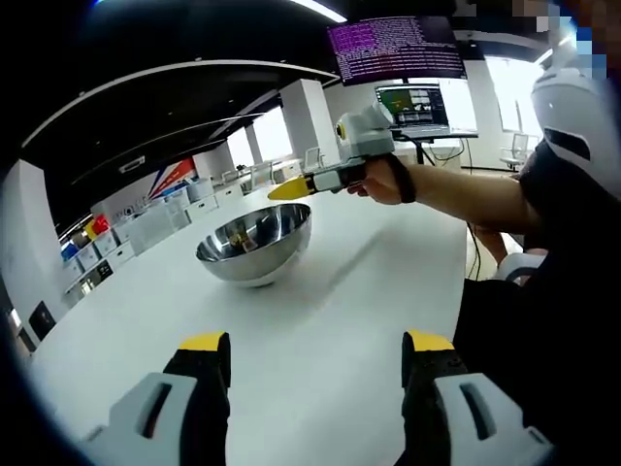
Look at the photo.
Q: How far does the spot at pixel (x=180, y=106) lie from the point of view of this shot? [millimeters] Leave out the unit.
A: 2726
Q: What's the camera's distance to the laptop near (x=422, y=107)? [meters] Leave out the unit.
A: 0.725
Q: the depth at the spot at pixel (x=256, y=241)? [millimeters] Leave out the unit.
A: 364
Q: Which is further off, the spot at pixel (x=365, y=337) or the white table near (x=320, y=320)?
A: white table near (x=320, y=320)
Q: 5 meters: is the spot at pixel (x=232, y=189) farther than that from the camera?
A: No
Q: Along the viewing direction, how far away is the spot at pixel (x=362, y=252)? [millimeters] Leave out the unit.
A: 339
